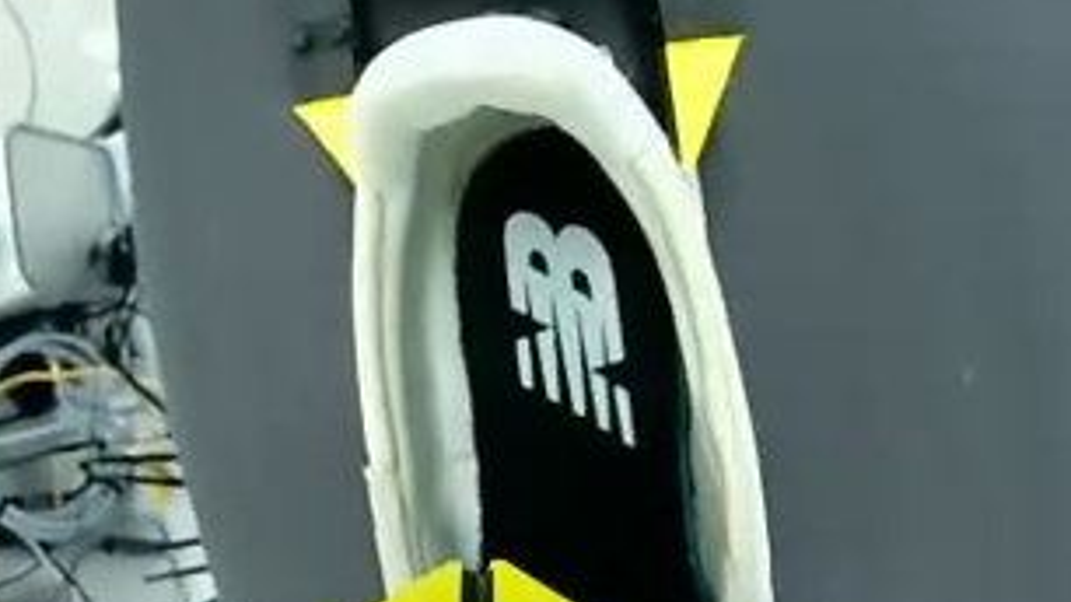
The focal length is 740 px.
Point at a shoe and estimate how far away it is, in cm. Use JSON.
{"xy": [558, 432], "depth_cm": 19.0}
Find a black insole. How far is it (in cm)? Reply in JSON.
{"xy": [565, 309], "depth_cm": 18.5}
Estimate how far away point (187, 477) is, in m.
0.252
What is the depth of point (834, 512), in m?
0.208
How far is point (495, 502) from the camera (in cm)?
19.4
